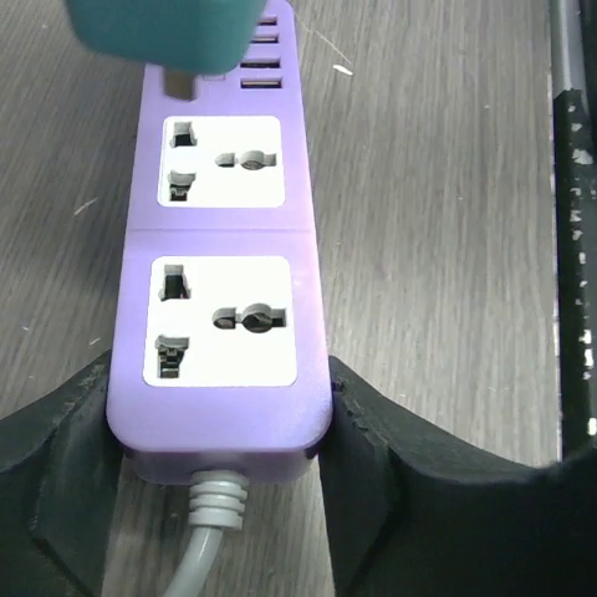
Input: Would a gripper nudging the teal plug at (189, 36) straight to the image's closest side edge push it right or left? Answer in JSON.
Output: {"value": "left"}
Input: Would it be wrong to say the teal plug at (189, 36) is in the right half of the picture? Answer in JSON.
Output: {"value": "yes"}
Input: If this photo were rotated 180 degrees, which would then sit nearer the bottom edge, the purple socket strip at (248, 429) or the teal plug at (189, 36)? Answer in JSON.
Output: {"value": "the teal plug"}
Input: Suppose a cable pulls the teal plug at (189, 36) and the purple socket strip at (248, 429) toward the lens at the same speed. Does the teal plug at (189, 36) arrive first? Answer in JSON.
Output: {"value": "yes"}
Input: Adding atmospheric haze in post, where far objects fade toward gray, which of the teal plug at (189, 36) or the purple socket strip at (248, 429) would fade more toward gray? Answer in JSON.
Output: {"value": "the purple socket strip"}
